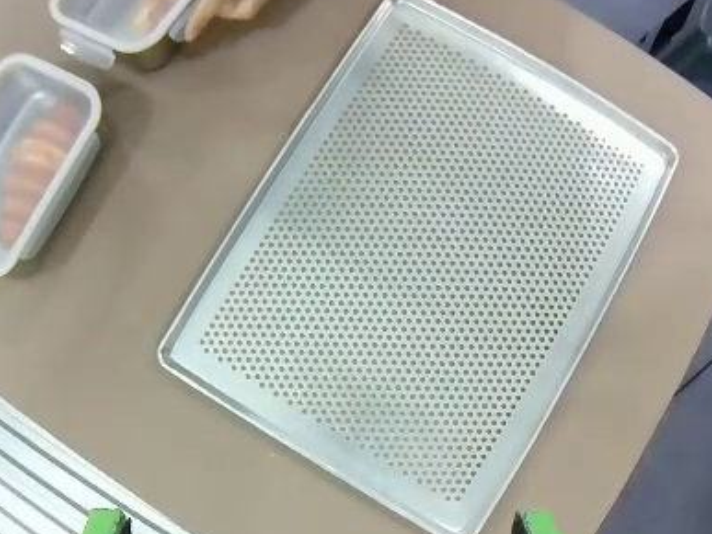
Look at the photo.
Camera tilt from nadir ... 10°
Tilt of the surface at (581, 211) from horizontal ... 0°
